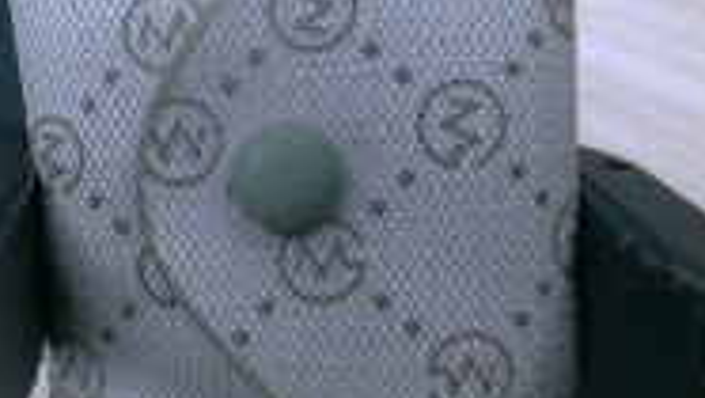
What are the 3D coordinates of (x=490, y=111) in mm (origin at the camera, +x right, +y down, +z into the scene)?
(12, -8, 77)

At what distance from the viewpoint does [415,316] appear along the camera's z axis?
0.080 meters

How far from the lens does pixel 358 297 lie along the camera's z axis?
0.080m

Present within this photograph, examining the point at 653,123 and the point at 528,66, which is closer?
the point at 528,66

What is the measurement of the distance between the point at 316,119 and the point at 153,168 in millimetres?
16

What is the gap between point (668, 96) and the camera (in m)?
0.206

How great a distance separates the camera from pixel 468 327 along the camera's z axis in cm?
8.1

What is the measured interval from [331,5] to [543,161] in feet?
0.080

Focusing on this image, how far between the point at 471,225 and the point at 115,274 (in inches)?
1.35

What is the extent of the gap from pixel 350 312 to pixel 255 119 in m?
0.020

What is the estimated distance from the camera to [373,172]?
0.077 meters

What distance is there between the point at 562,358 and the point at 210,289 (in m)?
0.035

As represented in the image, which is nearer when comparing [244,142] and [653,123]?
[244,142]

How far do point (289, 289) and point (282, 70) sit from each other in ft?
0.068

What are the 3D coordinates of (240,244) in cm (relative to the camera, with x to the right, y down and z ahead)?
(-1.1, 0.4, 7.8)

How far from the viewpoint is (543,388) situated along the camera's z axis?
0.278 feet

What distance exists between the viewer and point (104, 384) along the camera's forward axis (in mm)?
81

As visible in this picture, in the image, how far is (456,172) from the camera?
0.256 ft

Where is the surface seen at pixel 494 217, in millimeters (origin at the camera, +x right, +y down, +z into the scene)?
(13, 2, 80)

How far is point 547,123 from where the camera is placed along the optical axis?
0.260ft
